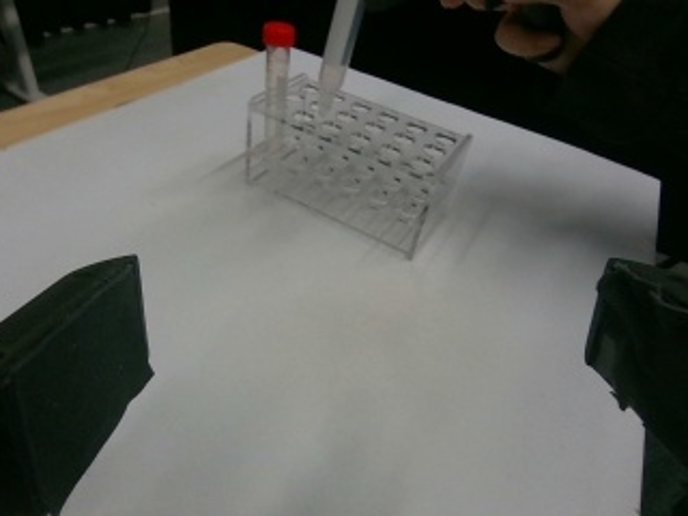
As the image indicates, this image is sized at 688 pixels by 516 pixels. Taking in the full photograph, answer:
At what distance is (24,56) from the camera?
1486 millimetres

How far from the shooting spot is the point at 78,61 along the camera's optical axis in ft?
6.198

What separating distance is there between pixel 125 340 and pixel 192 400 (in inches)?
6.95

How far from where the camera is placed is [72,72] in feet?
5.951

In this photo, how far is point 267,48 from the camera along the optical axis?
12.63 inches

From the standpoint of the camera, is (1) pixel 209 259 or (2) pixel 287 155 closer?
(1) pixel 209 259

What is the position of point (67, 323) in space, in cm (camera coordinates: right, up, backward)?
(-4.0, -0.9, -6.5)

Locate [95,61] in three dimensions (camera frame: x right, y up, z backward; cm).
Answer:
(-104.9, 83.0, -191.2)

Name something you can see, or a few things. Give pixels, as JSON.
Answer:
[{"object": "clear plastic rack", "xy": [355, 170]}]

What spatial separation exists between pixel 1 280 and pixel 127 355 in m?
0.261

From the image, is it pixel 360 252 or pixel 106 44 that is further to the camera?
pixel 106 44

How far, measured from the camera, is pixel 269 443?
0.230 meters

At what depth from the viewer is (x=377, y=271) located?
336mm

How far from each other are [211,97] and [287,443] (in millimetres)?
395

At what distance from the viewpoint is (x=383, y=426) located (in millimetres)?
248

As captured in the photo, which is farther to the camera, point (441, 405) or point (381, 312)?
point (381, 312)

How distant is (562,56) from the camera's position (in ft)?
1.031

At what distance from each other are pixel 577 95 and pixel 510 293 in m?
0.140
